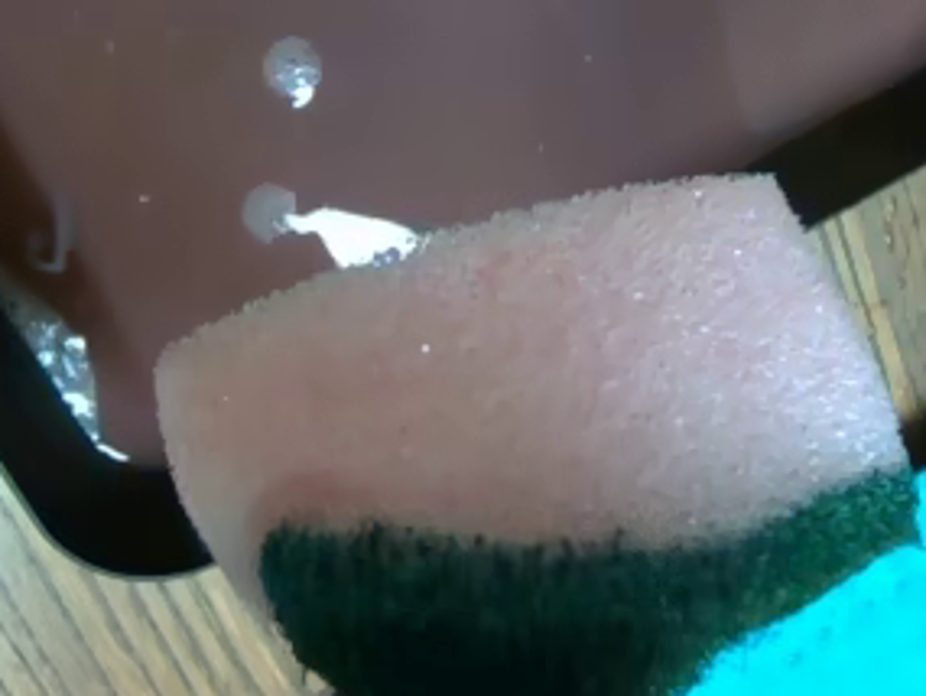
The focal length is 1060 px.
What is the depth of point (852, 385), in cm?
7.8
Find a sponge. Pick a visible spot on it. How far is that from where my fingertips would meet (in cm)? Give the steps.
Where the fingertips would meet: pixel (469, 634), depth ≈ 9.5 cm
Sponge: pixel (537, 447), depth ≈ 7.2 cm
Forward = object depth − fingertip depth = 7.2 − 9.5 = -2.3 cm
Right of the fingertips ≈ 0.5 cm
Down from the fingertips ≈ -2.1 cm
Distance = √(forward² + right² + down²) = √((-2.3)² + 0.5² + (-2.1)²) = 3.2 cm
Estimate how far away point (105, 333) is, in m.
0.231
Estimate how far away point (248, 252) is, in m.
0.235
